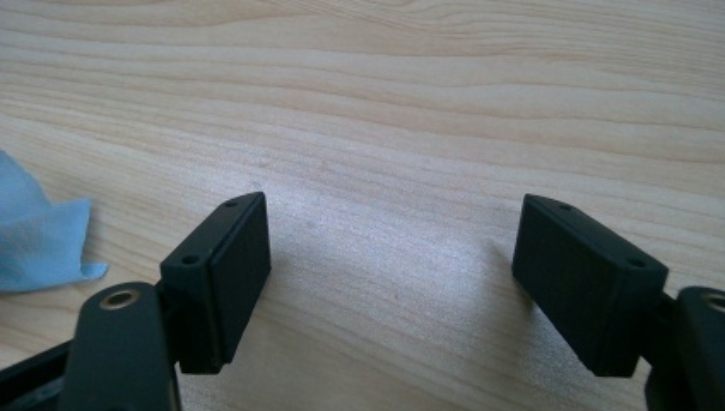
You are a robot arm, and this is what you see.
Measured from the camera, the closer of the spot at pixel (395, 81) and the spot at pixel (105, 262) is the spot at pixel (105, 262).
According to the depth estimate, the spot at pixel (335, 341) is 9.3 centimeters from the camera.
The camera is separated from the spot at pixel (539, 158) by 12.1 centimeters.
